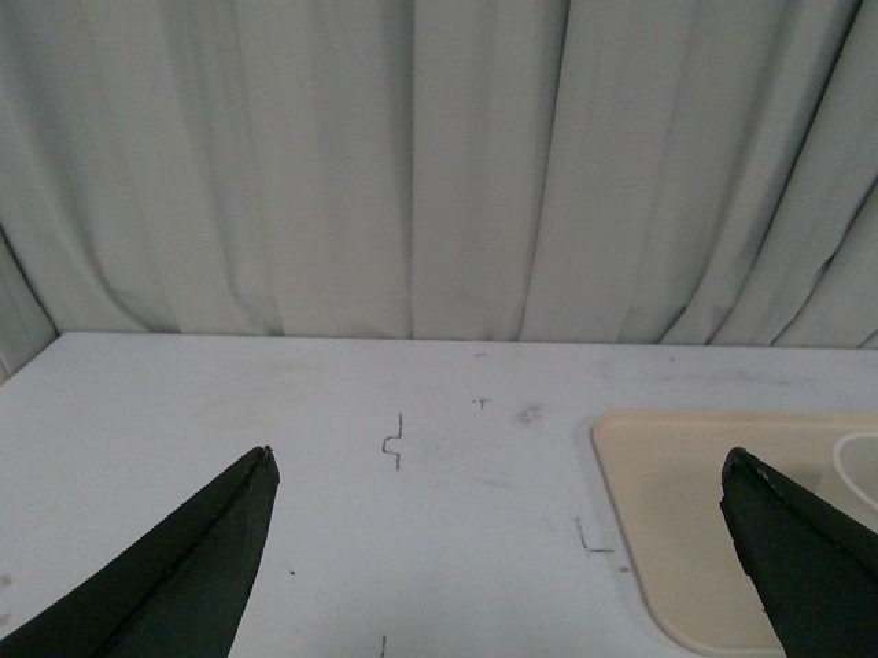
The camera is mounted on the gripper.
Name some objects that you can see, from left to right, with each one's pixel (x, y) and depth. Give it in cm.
- gray curtain: [678, 172]; 49.3 cm
- white cup: [849, 483]; 34.4 cm

